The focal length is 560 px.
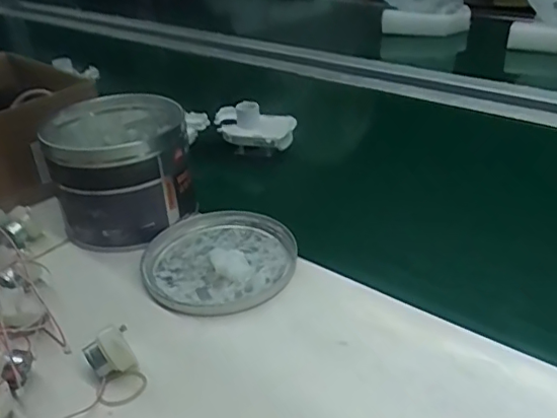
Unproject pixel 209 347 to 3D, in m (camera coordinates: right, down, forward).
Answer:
(-0.050, 0.101, 0.410)

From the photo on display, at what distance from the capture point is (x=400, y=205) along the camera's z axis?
3.358ft

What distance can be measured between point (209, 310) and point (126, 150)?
0.482 feet

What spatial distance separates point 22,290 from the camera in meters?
0.423

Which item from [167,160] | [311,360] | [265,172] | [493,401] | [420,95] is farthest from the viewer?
[420,95]

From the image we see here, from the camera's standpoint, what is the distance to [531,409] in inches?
13.57

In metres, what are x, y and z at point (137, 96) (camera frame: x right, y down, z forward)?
(-0.143, -0.113, 0.569)

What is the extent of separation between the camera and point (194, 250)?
50.6cm

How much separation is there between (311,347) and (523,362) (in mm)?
142

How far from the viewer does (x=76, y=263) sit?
1.689ft

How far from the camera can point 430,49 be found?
114.0 cm

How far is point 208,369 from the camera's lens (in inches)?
15.51

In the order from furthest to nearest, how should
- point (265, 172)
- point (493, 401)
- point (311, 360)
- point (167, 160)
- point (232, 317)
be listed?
point (265, 172), point (167, 160), point (232, 317), point (311, 360), point (493, 401)

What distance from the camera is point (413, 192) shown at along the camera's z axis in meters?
1.005

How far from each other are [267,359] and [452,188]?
2.267 ft

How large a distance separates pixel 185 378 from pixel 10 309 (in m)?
0.138

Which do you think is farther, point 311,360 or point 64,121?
point 64,121

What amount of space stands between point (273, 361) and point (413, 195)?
2.228 feet

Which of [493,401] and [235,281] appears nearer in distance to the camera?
[493,401]

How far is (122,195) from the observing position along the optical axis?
1.578 ft

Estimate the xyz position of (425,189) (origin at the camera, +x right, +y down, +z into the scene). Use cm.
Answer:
(26.4, -3.5, 101.0)

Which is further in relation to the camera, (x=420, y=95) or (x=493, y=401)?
(x=420, y=95)

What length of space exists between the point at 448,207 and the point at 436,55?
0.335 m
